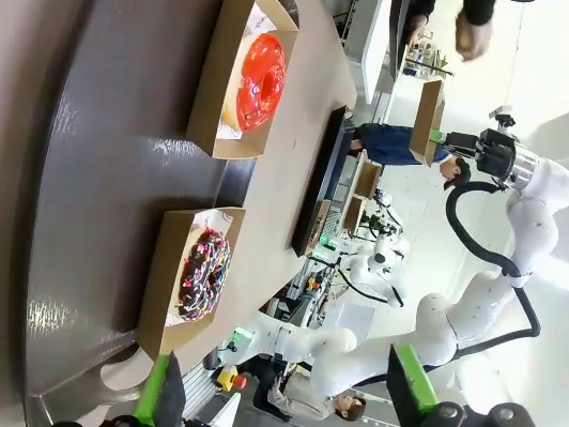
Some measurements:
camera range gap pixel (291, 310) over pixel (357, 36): 1.78 m
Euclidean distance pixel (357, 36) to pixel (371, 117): 2.84 m
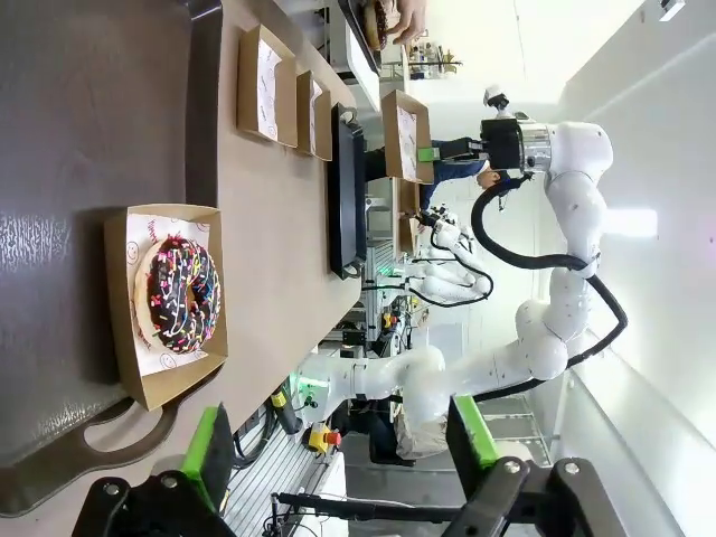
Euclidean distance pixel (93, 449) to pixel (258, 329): 0.32 m
